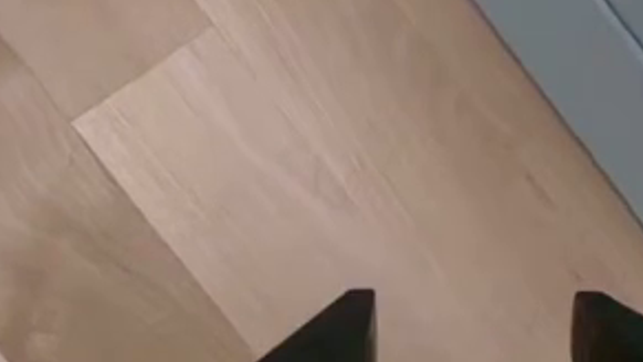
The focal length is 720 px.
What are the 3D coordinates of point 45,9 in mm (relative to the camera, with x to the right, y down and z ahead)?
(-69, -43, 194)

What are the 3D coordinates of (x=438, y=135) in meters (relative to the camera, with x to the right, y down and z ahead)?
(0.033, -0.012, 0.199)

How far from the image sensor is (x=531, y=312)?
19.2cm

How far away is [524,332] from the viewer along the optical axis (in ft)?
0.626

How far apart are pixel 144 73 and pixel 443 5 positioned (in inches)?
3.31

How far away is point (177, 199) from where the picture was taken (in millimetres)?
189

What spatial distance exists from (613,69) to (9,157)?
0.481 ft

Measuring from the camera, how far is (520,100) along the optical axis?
0.203 m

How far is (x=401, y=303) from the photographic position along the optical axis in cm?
18.9

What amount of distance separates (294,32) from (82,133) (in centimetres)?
6.1

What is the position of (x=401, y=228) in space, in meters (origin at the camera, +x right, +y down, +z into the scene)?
(0.022, 0.013, 0.193)

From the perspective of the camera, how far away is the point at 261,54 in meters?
0.198

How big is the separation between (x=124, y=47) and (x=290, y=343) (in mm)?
130

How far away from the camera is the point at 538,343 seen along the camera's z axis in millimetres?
191

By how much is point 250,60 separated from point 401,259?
6.6 centimetres

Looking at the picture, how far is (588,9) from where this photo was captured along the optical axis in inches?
6.09

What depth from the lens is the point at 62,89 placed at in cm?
19.1

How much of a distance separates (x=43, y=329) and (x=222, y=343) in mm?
42
